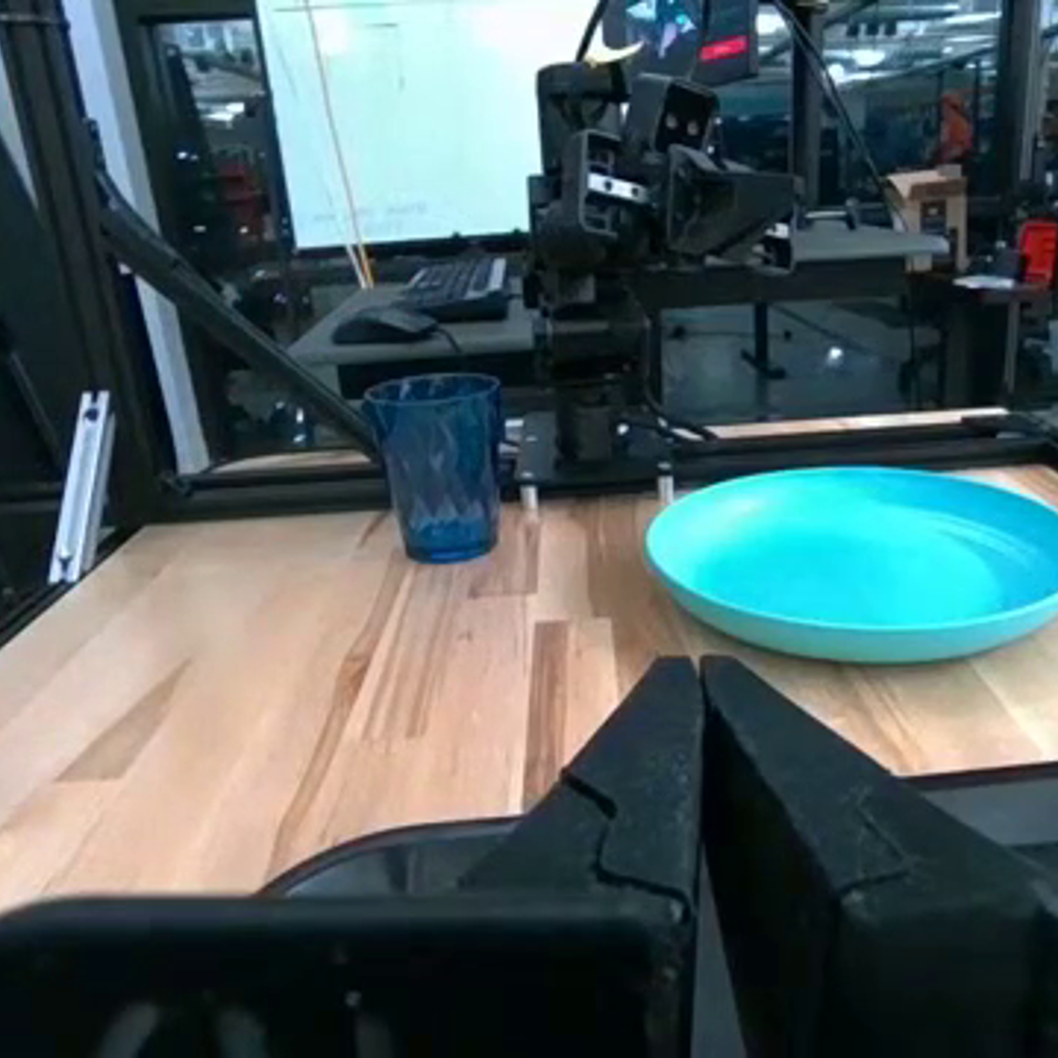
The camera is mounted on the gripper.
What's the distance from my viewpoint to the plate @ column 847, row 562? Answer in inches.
24.0 in

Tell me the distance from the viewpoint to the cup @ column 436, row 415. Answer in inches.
24.1 in

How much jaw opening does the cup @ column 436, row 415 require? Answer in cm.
7.2 cm

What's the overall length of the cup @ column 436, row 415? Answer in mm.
130 mm

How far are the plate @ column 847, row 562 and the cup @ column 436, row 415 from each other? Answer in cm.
28.0 cm

